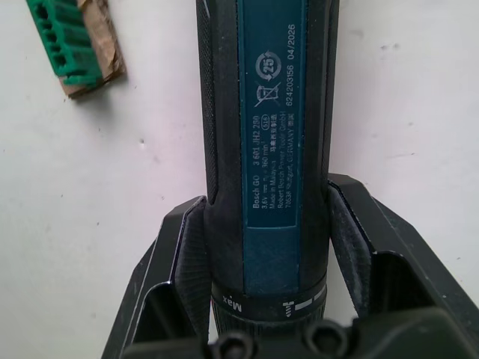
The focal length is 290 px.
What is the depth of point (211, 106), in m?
0.074
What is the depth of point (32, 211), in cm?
12.4
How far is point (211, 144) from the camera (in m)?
0.077
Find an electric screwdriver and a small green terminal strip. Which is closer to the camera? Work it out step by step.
Electric screwdriver: at (268, 50), depth ≈ 6.6 cm
Small green terminal strip: at (57, 18), depth ≈ 8.6 cm
Comparison: 6.6 < 8.6
Answer: electric screwdriver
